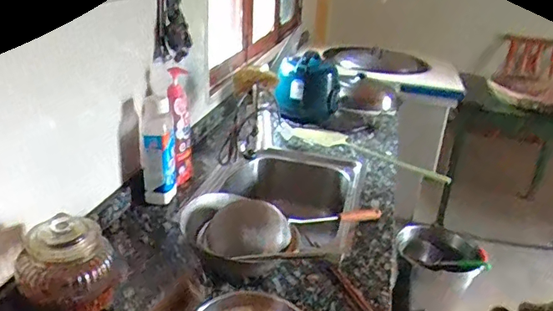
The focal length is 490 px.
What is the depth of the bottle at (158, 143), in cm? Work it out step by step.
Endpoints: (155, 95), (160, 205)
Physical span ≈ 25.0 cm
Apparent span = sqrt((160 - 155)^2 + (205 - 95)^2) = 110 px
Distance = focal length * physical span / apparent span = 490 * 25.0 / 110 = 111.4 cm
